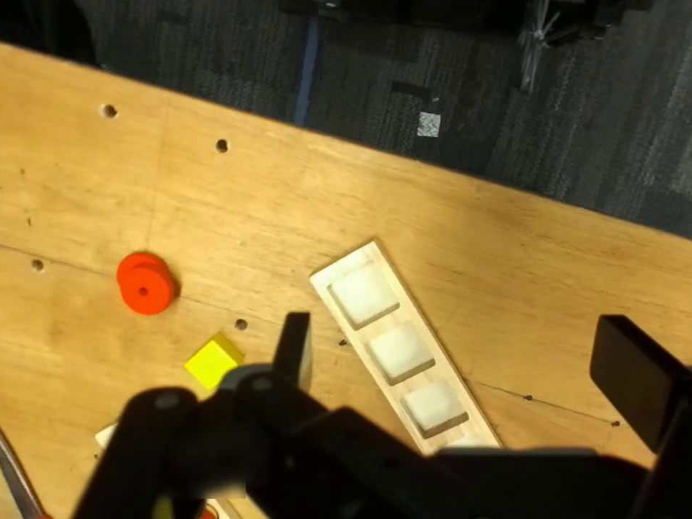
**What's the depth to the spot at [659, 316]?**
~36.0 cm

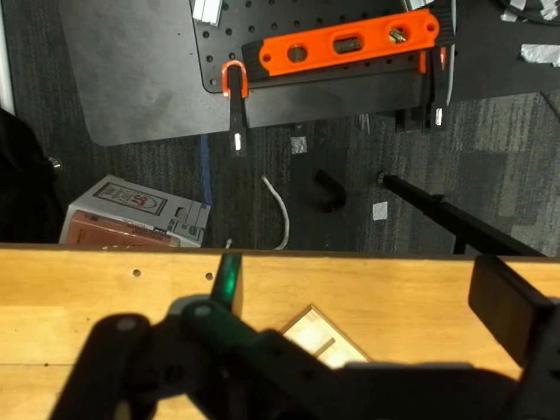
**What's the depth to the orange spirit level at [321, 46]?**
~46.3 cm

